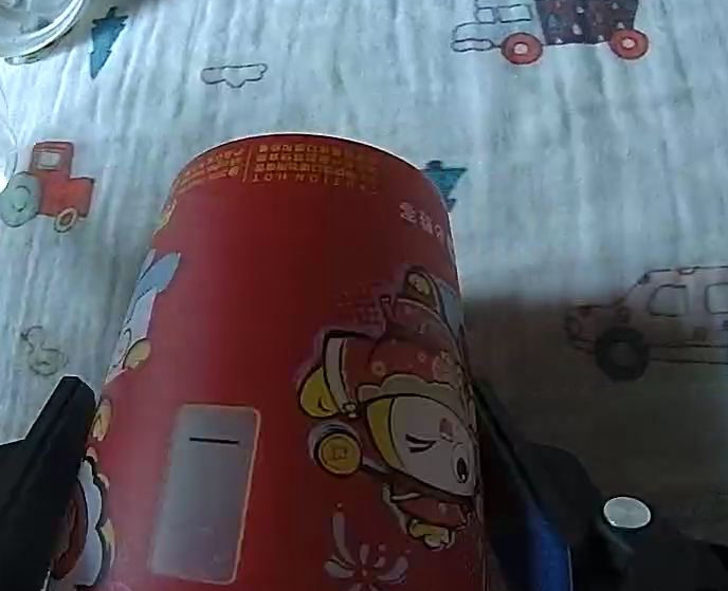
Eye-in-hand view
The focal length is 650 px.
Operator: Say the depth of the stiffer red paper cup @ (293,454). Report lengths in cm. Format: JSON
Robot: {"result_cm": 7.8}
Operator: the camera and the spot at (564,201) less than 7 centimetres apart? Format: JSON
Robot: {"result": false}
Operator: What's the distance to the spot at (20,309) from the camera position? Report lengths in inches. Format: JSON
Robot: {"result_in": 7.5}
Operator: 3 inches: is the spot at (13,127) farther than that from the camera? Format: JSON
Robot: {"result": true}
